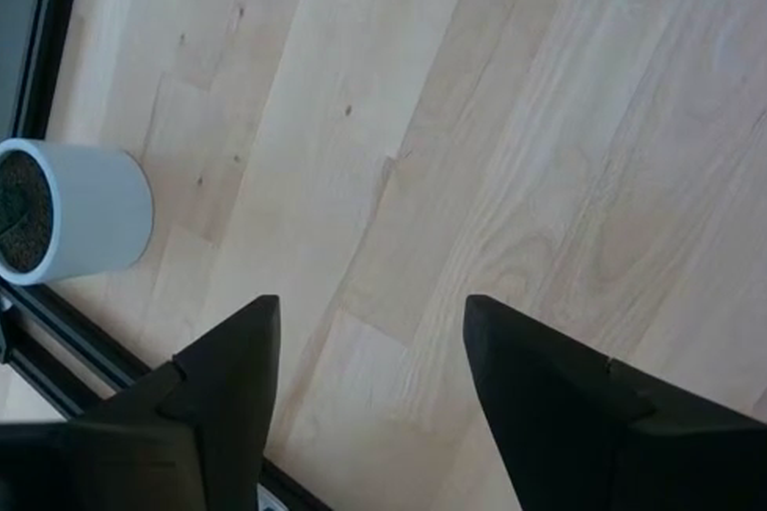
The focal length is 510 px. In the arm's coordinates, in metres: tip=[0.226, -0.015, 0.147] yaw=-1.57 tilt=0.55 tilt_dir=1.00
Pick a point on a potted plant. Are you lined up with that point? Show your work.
Potted plant: at (52, 206)
Spot straight below the gripper: (500, 252)
Gap right in the image ≈ -0.252 m
Gap up in the image ≈ 0.024 m
Image right, in the arm's axes = (cos(yaw), sin(yaw)) = (cos(-1.57), sin(-1.57)) = (0.001, -1.000)
Image up, in the arm's axes = (-sin(yaw), cos(yaw)) = (1.000, 0.001)
Move = gap right × image right + gap up × image up = -0.252 × (0.001, -1.000) + 0.024 × (1.000, 0.001) = (0.024, 0.252) m
Target = tip + move = (0.226, -0.015) + (0.024, 0.252) = (0.250, 0.237) m
Length of the move = √(0.024² + 0.252²) = 0.253 m
Lined up (within 0.02 m)? 0.253 ≥ 0.02, so no
